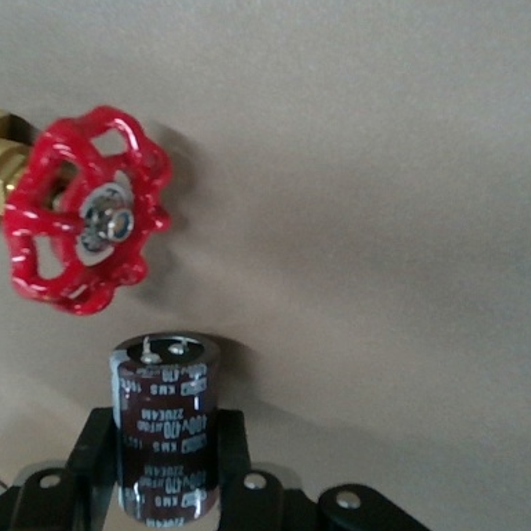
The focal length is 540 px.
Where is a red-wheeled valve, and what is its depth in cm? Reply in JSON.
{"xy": [86, 211], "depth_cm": 12.5}
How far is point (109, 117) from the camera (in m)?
0.123
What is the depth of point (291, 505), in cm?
11.7
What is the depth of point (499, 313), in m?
0.140
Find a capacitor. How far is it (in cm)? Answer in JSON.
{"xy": [160, 429], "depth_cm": 13.9}
